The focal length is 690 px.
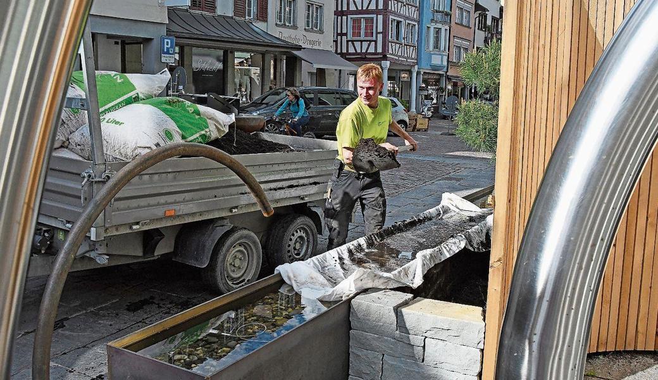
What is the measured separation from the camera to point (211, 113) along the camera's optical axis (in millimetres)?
6199

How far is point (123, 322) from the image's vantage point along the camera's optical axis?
5137 mm

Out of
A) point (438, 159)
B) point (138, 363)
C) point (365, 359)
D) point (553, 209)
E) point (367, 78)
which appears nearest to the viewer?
point (553, 209)

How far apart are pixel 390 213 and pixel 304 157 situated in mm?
3529

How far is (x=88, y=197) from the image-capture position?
4672mm

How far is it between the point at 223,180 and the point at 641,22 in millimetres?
5258

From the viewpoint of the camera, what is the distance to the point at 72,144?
16.8 ft

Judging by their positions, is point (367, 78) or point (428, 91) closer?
point (367, 78)

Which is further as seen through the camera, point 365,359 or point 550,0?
point 365,359

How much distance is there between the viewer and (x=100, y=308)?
5410 millimetres

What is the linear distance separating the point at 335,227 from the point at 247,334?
8.89ft

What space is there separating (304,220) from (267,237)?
1.50ft

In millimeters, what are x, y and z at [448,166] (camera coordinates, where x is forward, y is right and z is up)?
(16844, 2924, 563)

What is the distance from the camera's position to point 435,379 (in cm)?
357

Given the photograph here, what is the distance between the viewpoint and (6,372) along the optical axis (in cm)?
47

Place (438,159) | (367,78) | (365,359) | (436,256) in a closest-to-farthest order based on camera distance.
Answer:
(365,359) < (436,256) < (367,78) < (438,159)

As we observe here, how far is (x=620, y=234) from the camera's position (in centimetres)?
327

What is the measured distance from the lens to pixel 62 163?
4.88 m

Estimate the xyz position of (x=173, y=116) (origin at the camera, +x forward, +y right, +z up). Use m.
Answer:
(5.67, -1.28, 0.60)

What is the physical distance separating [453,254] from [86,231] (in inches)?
113

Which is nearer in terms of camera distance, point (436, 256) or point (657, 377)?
point (657, 377)

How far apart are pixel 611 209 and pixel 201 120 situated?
18.6 feet

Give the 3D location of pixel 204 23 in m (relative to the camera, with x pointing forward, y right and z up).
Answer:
(25.75, -4.66, 6.19)
